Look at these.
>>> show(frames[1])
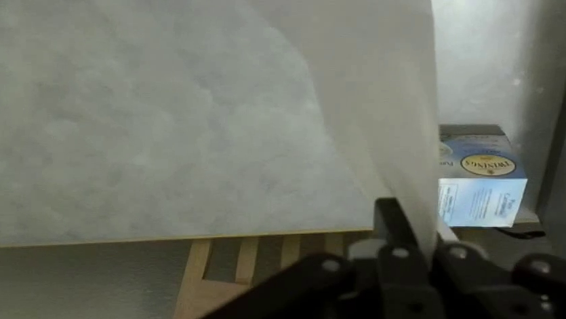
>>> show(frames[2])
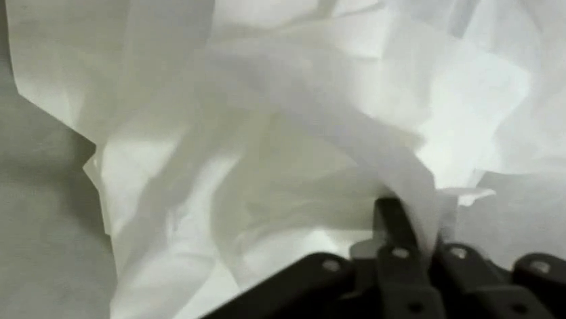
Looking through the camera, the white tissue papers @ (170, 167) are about 21.4 cm away.
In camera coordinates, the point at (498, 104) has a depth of 22.5 cm.
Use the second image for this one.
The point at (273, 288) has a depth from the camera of 11.0 cm.
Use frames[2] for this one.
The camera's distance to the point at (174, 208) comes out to 20.5 cm.
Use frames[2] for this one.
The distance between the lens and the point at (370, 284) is 12.1 cm.
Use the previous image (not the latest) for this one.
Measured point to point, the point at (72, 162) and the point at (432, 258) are 59.1 cm apart.
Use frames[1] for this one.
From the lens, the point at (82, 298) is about 79.7 cm away.
